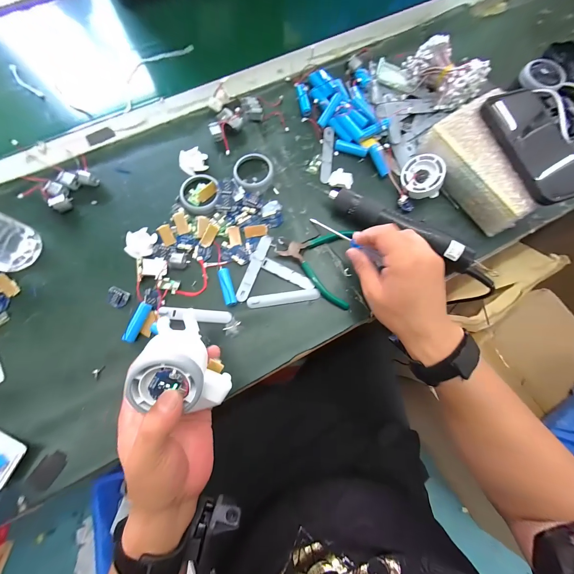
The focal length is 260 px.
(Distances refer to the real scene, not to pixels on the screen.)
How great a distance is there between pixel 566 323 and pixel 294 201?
79.4 cm

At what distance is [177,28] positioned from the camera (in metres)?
0.578

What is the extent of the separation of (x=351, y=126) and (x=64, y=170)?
416 mm

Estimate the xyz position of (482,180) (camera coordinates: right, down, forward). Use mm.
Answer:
(255, -139, 337)

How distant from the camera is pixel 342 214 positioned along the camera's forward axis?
361mm

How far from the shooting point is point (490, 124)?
0.344 metres

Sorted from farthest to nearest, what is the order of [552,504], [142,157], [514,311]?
[514,311]
[142,157]
[552,504]

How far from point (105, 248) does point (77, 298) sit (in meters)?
0.073

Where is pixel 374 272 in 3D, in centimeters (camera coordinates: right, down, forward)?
(10.0, -1.6, 29.5)

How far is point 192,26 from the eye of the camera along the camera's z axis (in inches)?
23.18

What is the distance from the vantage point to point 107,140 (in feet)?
1.268

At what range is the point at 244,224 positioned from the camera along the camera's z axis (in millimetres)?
365

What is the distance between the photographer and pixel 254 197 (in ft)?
1.221

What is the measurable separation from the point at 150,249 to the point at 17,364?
0.205 meters

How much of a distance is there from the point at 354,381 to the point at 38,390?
44.1cm

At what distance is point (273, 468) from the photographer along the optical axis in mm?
420

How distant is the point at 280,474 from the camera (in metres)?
0.418

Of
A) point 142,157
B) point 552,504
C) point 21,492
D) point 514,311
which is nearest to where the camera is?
point 552,504

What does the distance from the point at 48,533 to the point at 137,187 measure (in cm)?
124.6

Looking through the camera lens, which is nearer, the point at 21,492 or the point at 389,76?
the point at 21,492

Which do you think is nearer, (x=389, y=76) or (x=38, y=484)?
(x=38, y=484)

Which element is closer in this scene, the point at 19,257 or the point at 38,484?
the point at 38,484

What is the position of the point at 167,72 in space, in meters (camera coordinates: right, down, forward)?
(-0.291, -0.522, 0.628)
